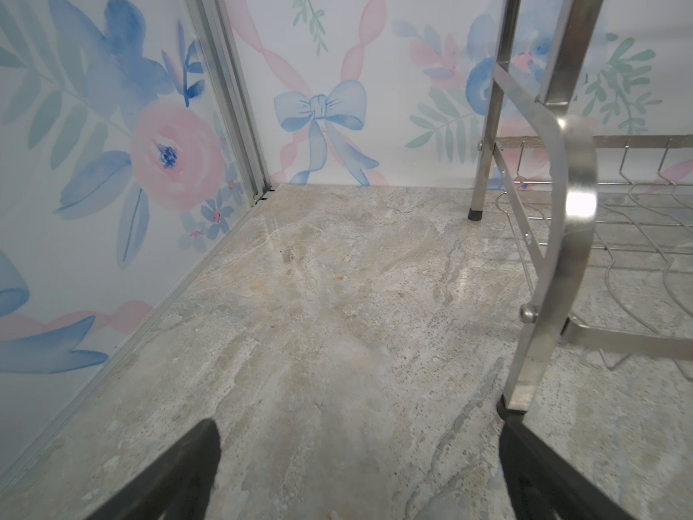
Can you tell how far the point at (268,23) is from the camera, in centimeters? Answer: approximately 39.7 centimetres
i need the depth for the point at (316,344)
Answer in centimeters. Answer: approximately 23.6 centimetres
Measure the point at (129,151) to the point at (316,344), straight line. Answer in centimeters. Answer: approximately 27.9 centimetres
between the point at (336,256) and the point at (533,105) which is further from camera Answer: the point at (336,256)
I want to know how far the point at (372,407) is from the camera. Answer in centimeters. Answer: approximately 19.3 centimetres
